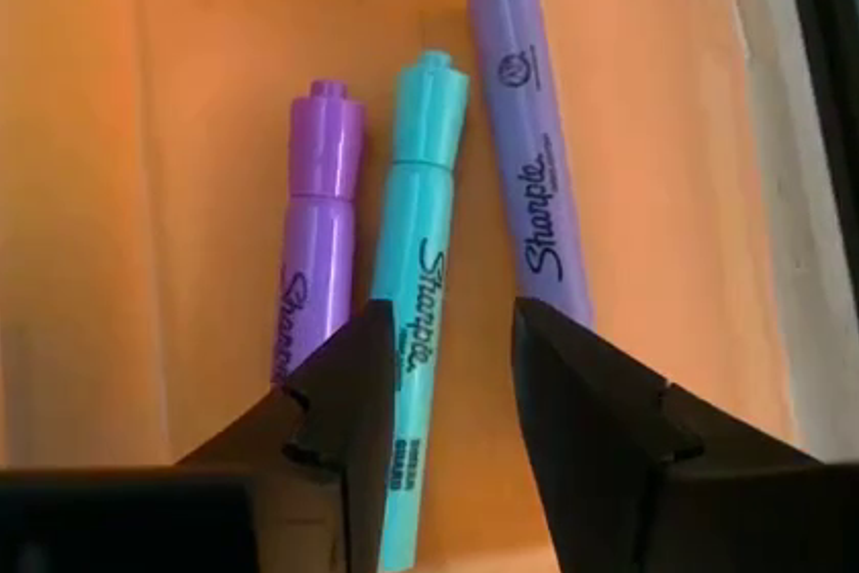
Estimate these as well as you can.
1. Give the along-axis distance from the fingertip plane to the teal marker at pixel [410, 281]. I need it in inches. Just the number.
2
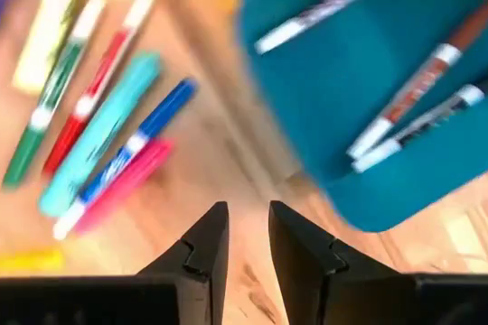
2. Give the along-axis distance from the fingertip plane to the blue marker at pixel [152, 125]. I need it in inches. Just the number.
3
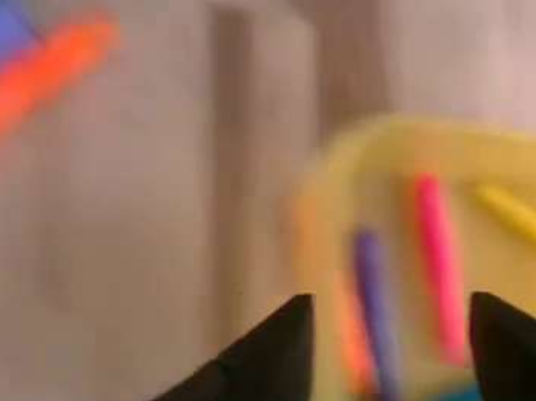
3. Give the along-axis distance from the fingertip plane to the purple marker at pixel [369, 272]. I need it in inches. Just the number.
4
